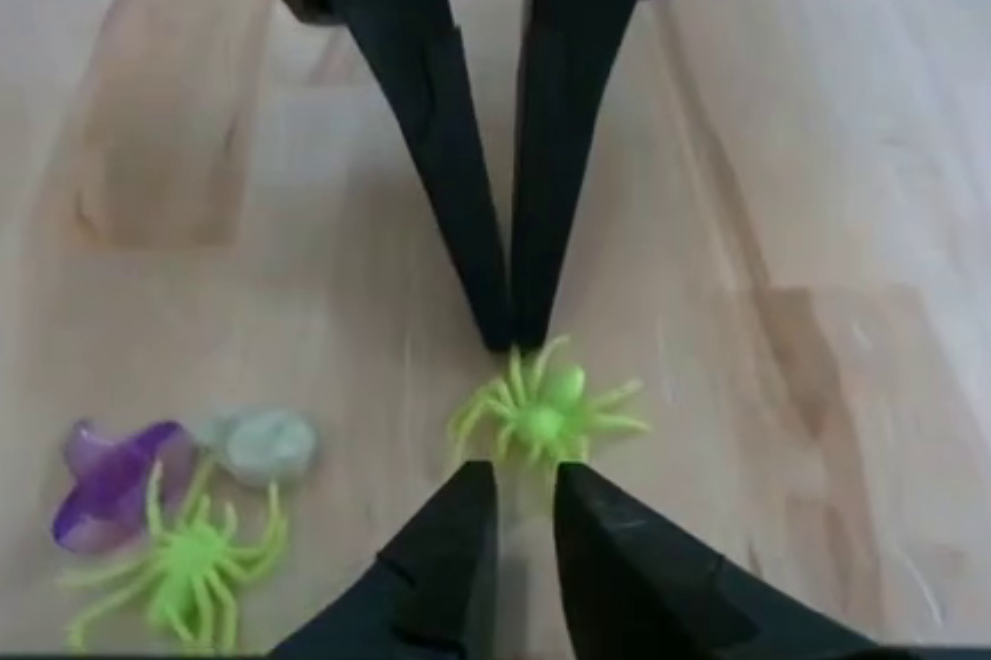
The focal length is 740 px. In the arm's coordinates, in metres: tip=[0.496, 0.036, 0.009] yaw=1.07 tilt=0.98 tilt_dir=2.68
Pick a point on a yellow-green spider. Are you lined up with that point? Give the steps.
Yellow-green spider: pixel (544, 409)
Where the gripper would land if lowered straight down: (540, 525)
Offset right in the image ≈ 0.002 m
Offset up in the image ≈ 0.019 m
Image right, in the arm's axes = (cos(yaw), sin(yaw)) = (cos(1.07), sin(1.07)) = (0.480, 0.877)
Image up, in the arm's axes = (-sin(yaw), cos(yaw)) = (-0.877, 0.480)
Move = offset right * image right + offset up * image up = 0.002 * (0.480, 0.877) + 0.019 * (-0.877, 0.480) = (-0.016, 0.011) m
New position = tip + move = (0.496, 0.036) + (-0.016, 0.011) = (0.480, 0.047) m
Distance to move = sqrt((-0.016)^2 + 0.011^2) = 0.019 m
Lined up (within 0.02 m)? 0.019 < 0.02, so yes
